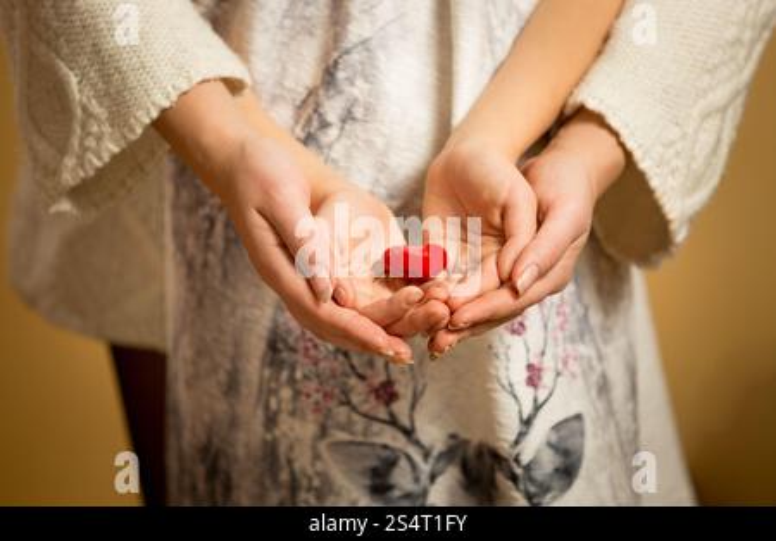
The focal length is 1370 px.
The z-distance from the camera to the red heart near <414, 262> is 76.8 cm.
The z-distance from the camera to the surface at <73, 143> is 83.1 cm.
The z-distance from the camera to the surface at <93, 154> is 82.6 cm.
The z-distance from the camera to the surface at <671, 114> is 82.5 cm.
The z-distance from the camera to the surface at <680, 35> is 82.5 cm.
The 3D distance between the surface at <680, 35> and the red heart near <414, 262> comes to 22.0 cm.
